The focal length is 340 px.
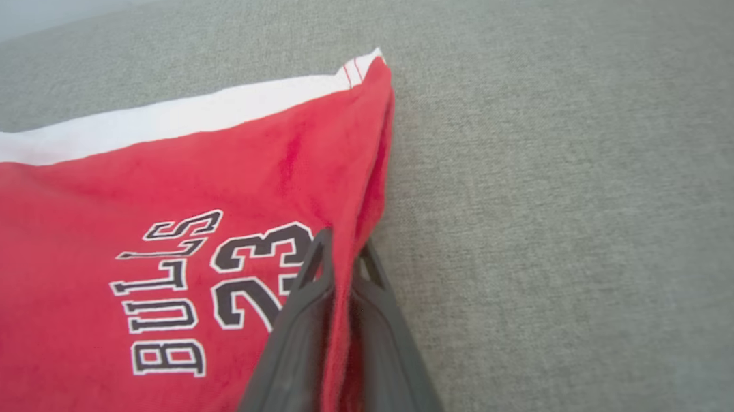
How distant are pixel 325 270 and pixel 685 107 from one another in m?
0.161

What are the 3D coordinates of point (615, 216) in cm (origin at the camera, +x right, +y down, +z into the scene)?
(8.3, 0.3, 11.4)

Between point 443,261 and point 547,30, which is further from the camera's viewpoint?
point 547,30

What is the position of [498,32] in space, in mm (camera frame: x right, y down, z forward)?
(64, -84, 162)

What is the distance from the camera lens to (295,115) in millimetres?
126

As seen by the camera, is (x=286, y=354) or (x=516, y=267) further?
(x=516, y=267)

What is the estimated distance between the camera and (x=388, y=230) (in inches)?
4.45

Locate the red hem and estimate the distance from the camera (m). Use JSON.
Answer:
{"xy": [86, 230], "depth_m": 0.112}

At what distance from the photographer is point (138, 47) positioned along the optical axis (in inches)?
6.88

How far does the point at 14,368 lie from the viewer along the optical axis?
0.313ft

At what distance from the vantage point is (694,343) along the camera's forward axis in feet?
0.315

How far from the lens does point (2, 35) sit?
21.3 centimetres

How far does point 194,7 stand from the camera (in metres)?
0.196

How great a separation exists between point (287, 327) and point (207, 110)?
112 millimetres

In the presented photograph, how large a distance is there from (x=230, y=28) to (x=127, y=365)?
16.8cm

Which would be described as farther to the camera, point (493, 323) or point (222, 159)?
point (222, 159)

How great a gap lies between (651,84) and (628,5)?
63 millimetres

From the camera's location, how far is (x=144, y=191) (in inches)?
4.68
